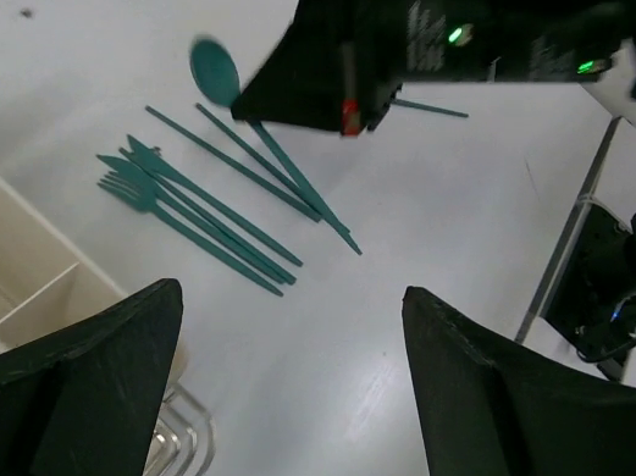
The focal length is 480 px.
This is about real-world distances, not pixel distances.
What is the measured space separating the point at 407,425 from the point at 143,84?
1.266 ft

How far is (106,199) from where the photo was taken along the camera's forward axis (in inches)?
15.16

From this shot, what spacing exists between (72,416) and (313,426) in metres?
0.33

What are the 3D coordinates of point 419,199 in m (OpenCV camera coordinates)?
(0.107, -0.041, 0.512)

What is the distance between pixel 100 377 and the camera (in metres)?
0.09

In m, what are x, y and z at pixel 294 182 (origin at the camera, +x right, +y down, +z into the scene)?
(-0.022, -0.053, 0.459)

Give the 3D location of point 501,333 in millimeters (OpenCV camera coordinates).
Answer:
(187, 98, 491)

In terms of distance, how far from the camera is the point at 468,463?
87 millimetres

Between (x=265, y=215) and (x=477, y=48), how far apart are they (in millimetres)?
252

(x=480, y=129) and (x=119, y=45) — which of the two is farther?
(x=480, y=129)

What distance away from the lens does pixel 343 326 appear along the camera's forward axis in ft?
1.40

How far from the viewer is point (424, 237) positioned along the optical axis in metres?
0.50

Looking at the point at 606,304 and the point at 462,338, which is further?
the point at 606,304

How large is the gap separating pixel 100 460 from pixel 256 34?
49.2 centimetres

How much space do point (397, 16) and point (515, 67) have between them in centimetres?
6.2

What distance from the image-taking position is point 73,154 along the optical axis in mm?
388

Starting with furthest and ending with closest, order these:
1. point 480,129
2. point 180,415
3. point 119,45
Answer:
1. point 480,129
2. point 119,45
3. point 180,415

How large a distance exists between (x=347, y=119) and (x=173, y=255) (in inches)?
7.99

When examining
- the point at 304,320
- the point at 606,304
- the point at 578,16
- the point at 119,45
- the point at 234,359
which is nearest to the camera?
the point at 578,16

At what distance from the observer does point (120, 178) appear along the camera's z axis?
1.289 feet

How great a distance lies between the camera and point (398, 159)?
0.52 meters

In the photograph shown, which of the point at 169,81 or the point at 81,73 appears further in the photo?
the point at 169,81

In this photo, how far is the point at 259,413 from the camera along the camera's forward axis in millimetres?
371
